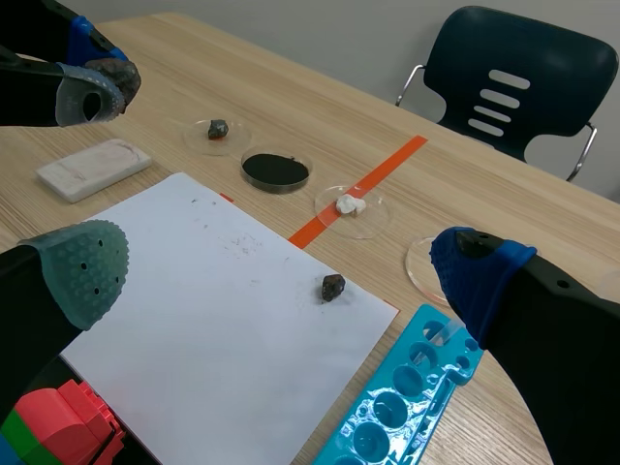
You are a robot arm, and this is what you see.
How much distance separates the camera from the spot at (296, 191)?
461 mm.

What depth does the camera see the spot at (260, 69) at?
694 mm.

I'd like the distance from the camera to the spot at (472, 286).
99 mm.

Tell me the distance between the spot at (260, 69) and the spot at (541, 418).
717 mm.

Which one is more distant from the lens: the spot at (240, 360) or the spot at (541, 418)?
The spot at (240, 360).

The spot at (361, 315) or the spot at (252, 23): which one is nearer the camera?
The spot at (361, 315).

